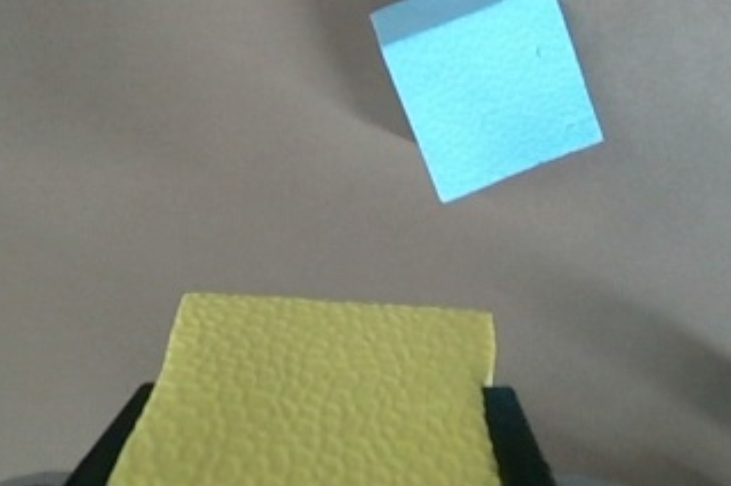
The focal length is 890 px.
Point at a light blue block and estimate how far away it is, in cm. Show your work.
Location: (477, 46)
Edge pixels: (404, 109), (570, 43)
Apparent span = sqrt((570 - 404)^2 + (109 - 43)^2) = 179 px
Actual span: about 5.9 cm
Distance from the camera = focal length * actual span / apparent span = 890 * 5.9 / 179 = 29.3 cm
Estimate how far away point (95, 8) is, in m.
0.339
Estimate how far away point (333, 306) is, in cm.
16.7
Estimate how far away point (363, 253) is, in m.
0.377
